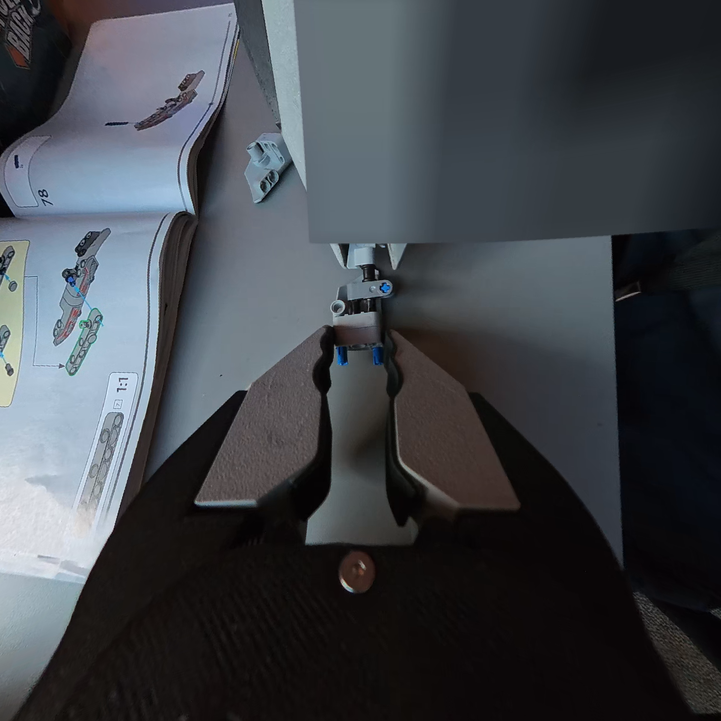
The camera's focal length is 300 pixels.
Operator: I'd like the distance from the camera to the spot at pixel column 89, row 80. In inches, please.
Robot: 9.0 in
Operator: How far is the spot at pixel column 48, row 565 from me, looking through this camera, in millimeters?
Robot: 139 mm
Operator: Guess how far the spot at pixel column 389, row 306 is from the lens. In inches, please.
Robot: 6.3 in
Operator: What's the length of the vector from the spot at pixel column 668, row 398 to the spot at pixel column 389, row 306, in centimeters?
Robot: 17.8 cm
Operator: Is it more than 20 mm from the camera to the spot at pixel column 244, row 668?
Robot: yes
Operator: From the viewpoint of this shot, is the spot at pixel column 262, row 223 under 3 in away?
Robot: no
